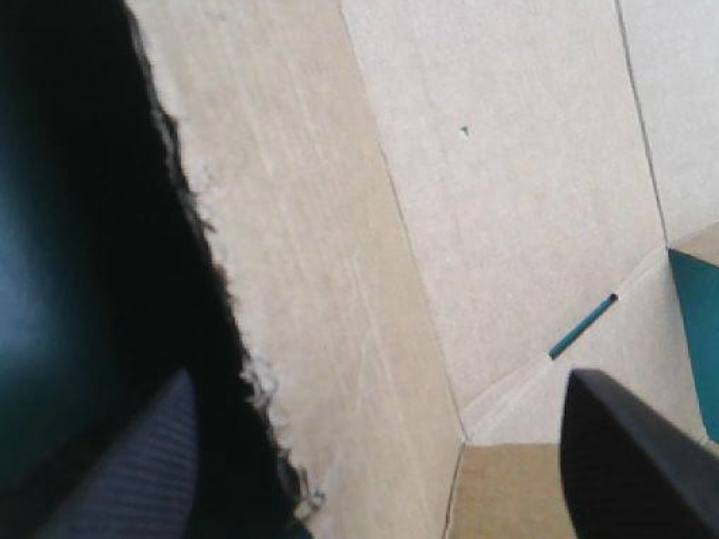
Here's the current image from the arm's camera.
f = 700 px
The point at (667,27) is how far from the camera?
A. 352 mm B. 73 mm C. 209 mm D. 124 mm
A

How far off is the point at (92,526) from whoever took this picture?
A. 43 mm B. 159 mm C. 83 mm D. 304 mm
C

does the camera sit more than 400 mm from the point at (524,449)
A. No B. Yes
A

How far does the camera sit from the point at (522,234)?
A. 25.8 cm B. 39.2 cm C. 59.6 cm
A

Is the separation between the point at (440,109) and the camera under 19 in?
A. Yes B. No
A

